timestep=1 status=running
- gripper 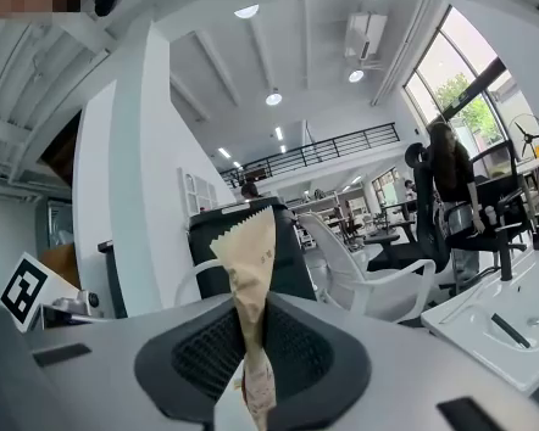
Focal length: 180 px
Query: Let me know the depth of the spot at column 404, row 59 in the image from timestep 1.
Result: ~3.21 meters
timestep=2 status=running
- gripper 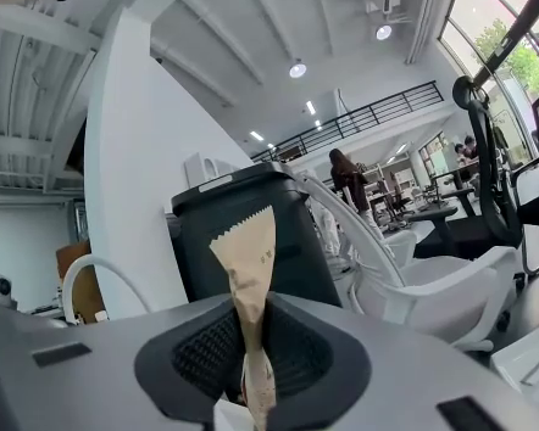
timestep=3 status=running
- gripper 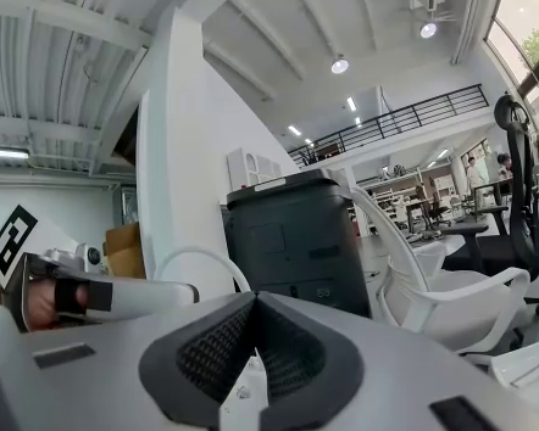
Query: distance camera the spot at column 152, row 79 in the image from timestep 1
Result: ~0.70 meters
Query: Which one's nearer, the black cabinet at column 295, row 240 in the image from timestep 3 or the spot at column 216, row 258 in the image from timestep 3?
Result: the spot at column 216, row 258 in the image from timestep 3
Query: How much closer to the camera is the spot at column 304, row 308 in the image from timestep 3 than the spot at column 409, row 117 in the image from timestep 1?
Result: 4.16 meters
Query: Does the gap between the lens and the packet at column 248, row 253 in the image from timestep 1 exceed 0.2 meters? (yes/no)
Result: no
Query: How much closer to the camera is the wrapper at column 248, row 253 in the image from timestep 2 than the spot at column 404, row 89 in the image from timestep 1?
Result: 3.89 meters
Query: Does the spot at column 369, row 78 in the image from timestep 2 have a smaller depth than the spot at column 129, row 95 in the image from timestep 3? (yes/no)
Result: no
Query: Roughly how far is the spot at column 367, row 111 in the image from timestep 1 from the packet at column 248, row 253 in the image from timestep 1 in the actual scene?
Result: ~7.14 meters
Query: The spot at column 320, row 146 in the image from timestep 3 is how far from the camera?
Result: ~5.51 meters
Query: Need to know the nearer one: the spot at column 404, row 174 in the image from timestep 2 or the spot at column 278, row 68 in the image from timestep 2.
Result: the spot at column 278, row 68 in the image from timestep 2
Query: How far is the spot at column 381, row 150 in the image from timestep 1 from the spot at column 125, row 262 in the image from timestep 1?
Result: ~6.39 meters
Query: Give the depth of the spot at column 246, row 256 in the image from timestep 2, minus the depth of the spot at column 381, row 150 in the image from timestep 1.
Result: -4.94 meters
